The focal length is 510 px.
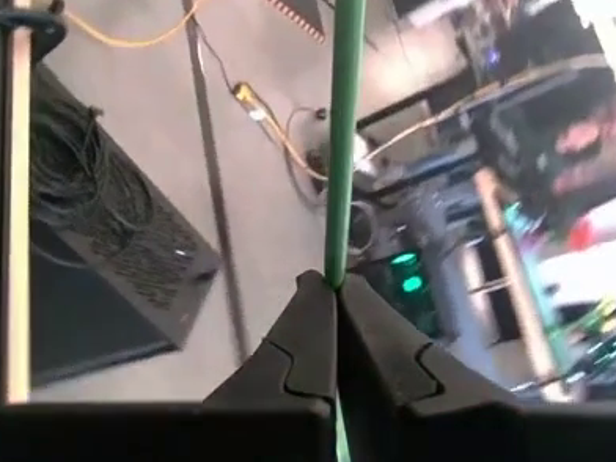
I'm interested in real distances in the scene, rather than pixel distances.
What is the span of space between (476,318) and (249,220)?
117.3cm

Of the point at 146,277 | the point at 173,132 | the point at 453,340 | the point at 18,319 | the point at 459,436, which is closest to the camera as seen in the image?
the point at 459,436

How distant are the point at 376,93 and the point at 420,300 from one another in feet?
7.526

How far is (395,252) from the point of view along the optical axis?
2801mm

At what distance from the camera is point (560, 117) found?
2.922 metres

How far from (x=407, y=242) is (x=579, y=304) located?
2.962ft

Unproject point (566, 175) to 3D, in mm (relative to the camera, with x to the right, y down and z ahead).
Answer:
(1408, -307, 2809)

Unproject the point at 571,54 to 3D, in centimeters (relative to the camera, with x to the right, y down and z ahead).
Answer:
(156.0, -105.2, 302.3)

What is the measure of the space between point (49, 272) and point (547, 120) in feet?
9.424

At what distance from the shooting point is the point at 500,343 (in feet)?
7.942

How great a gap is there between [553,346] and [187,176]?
1868 mm

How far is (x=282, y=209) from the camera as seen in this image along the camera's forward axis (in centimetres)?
256.1

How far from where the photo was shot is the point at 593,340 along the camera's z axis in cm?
259.0

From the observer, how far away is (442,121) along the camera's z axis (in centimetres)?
312.5

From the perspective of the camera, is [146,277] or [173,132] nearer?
[146,277]

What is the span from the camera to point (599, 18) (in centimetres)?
315.7

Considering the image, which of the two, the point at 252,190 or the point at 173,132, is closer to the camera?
the point at 173,132

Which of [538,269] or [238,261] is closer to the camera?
[238,261]

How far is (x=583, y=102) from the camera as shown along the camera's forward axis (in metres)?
2.898

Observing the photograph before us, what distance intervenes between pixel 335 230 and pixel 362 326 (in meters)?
0.033

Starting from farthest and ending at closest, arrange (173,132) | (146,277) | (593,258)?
(593,258), (173,132), (146,277)

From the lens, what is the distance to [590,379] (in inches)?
99.81

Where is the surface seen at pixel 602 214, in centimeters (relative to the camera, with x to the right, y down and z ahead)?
(155.1, -8.9, 272.4)
